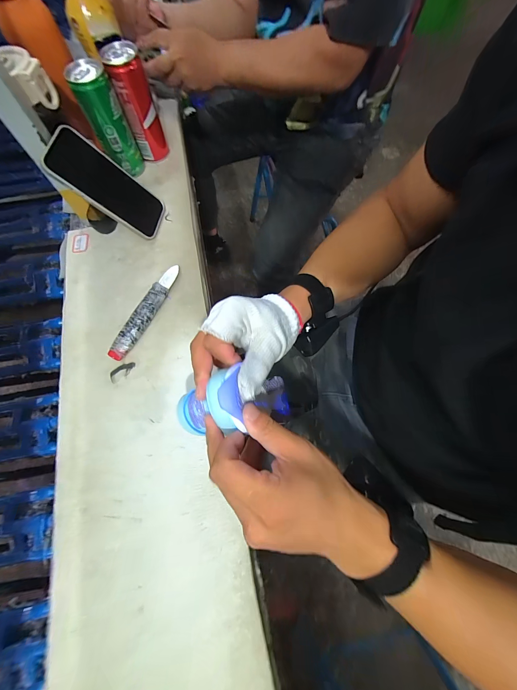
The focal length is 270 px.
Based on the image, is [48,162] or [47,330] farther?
[47,330]

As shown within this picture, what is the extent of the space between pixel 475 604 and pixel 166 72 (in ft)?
2.710

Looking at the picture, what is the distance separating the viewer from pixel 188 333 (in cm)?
40.3

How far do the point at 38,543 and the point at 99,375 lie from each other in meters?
0.246

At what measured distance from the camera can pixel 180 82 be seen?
1.685ft

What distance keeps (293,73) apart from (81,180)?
41.5 cm

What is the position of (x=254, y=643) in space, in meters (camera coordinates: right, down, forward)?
(-0.005, 0.318, 0.288)

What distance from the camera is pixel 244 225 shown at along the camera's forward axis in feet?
4.385

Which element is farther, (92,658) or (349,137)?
(349,137)

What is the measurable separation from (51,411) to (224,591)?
36.5 cm

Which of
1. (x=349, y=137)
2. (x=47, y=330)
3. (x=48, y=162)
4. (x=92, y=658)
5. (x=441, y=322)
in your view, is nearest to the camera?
(x=441, y=322)

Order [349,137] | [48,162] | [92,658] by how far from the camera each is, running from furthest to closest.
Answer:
[349,137] > [48,162] > [92,658]

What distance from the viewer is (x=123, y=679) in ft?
0.884

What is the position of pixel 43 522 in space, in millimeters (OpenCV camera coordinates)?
(-307, 251, 375)

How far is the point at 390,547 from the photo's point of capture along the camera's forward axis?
21.1cm

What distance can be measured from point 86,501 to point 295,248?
2.138ft

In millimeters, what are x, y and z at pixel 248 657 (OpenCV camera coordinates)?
(-12, 329, 284)

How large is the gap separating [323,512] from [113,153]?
22.84 inches

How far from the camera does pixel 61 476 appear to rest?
0.341 metres

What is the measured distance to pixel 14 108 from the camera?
0.310 meters

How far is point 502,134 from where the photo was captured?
18.8 cm

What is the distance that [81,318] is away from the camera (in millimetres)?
401

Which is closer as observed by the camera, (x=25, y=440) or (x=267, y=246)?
(x=25, y=440)
